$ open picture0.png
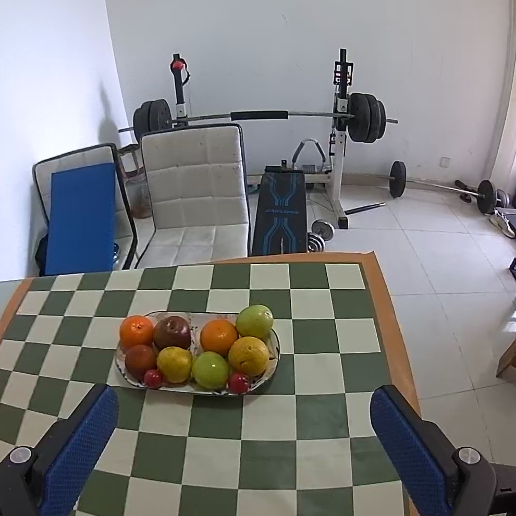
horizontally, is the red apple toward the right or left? left
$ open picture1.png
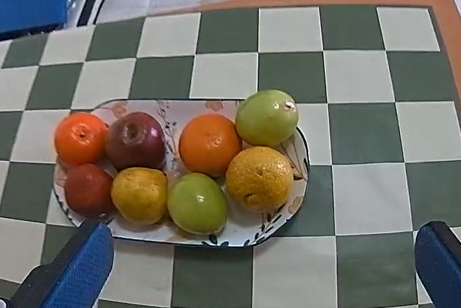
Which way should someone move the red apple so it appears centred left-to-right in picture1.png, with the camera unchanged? right
